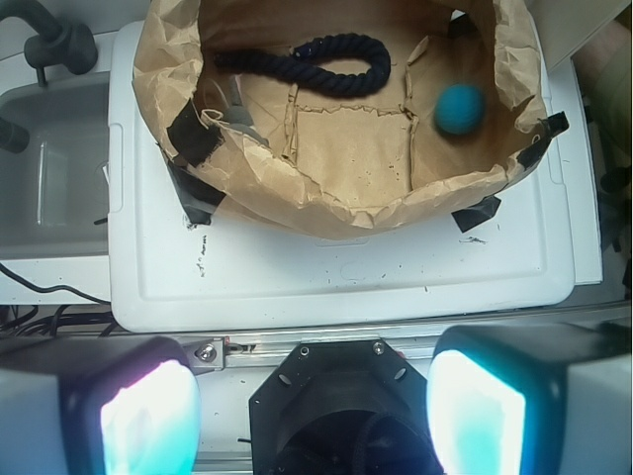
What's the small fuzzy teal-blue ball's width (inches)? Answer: For the small fuzzy teal-blue ball, the width is 1.4 inches.
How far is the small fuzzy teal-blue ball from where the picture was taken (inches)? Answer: The small fuzzy teal-blue ball sits 9.8 inches from the camera.
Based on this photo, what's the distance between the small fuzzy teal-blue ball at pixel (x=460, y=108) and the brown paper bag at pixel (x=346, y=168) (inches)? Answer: distance from the small fuzzy teal-blue ball at pixel (x=460, y=108) to the brown paper bag at pixel (x=346, y=168) is roughly 4.0 inches
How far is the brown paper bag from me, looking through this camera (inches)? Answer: The camera sees the brown paper bag at a depth of 11.3 inches.
